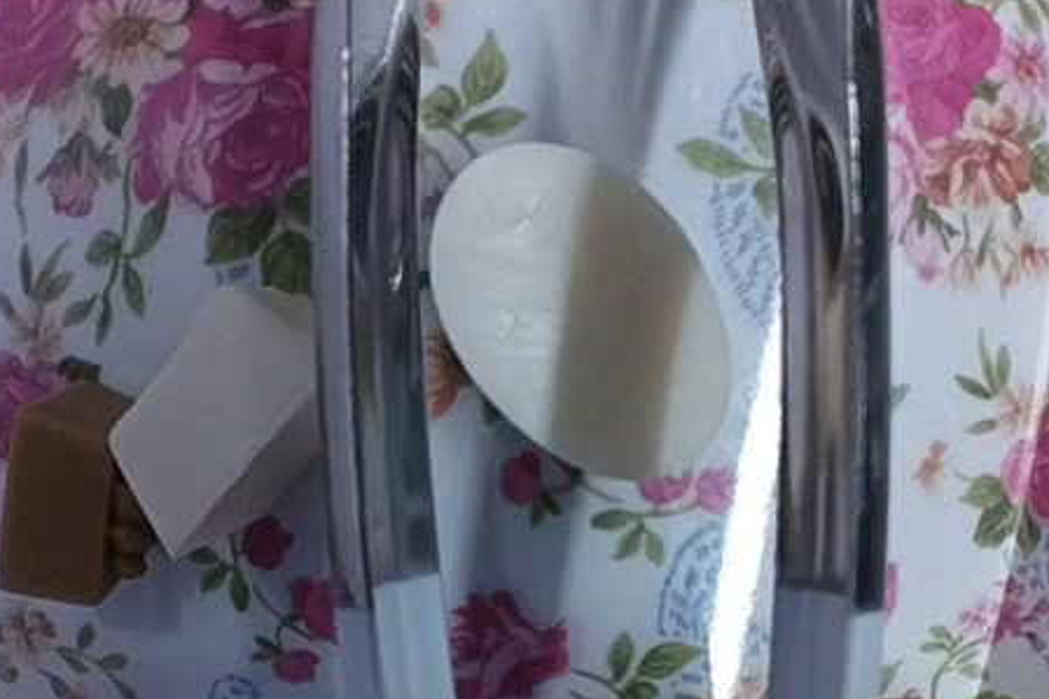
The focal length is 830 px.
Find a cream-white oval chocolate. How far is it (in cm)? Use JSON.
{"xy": [585, 312], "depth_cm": 8.6}
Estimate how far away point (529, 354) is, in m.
0.086
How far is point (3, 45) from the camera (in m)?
0.085
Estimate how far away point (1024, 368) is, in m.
0.112
